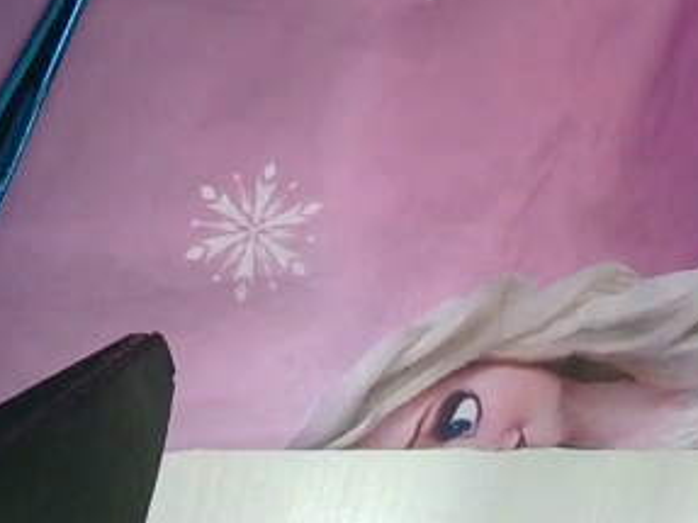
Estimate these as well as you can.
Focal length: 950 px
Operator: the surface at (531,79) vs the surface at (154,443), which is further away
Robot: the surface at (531,79)
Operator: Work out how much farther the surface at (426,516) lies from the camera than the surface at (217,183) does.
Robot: 0.064 m
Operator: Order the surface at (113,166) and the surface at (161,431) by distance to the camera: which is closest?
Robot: the surface at (161,431)
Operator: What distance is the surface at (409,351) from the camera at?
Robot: 0.264 m
